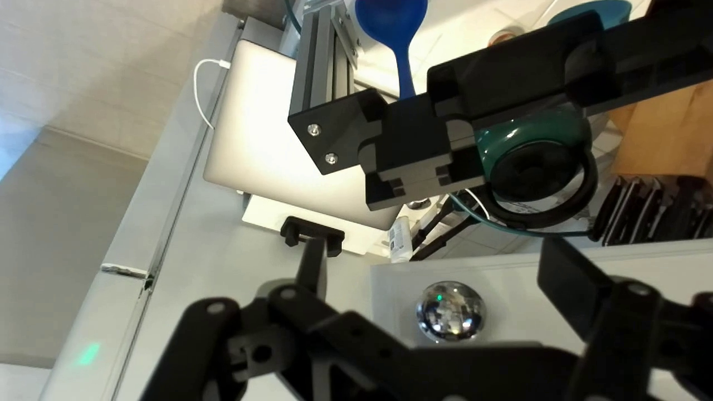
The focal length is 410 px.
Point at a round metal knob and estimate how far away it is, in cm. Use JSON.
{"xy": [452, 305], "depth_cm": 18.7}
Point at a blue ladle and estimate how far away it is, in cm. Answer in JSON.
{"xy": [390, 18], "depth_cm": 49.0}
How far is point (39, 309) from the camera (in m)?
1.44
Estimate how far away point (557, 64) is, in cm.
33.5
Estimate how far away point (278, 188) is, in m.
0.71
